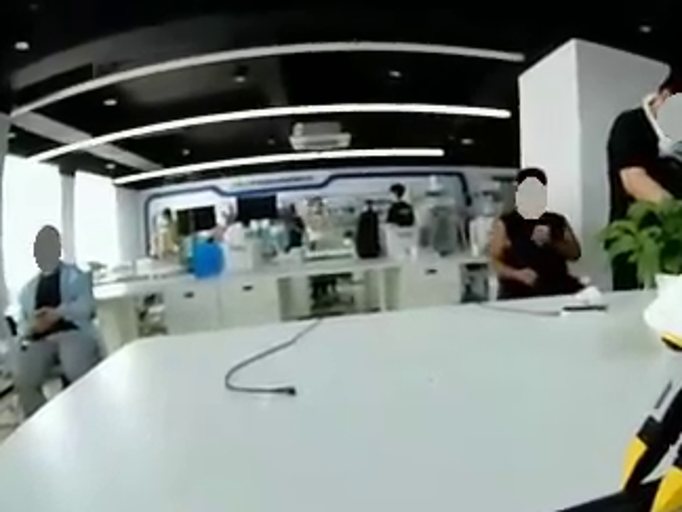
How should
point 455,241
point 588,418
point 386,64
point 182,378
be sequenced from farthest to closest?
point 386,64, point 455,241, point 182,378, point 588,418

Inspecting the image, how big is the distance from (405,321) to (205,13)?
3011 mm

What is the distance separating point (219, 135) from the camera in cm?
557.2

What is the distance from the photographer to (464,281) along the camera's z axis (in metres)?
2.810

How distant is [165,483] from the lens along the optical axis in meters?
0.393

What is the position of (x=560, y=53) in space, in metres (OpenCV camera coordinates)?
(1.600, -1.683, 2.990)

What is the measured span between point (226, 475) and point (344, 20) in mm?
3509

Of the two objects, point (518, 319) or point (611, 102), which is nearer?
point (518, 319)

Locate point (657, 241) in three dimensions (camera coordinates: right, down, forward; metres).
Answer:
(0.533, -0.040, 0.624)

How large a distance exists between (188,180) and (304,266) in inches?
136.66

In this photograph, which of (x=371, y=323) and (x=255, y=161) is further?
(x=255, y=161)

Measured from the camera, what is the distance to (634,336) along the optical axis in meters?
0.704

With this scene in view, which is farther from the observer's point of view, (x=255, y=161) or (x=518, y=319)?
(x=255, y=161)

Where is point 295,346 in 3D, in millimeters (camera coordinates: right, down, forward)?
(-97, 181, 905)

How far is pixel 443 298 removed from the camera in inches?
111.93

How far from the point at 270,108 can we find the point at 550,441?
5.094m

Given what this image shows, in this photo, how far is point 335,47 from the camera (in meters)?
3.623

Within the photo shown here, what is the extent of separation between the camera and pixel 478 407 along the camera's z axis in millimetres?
500

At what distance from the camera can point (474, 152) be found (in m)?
5.179

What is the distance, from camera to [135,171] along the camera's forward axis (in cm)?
574.9

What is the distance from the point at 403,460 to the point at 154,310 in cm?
345.6

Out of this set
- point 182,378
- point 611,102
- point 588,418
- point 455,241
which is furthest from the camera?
point 455,241

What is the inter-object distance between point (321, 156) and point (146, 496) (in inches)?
209.97
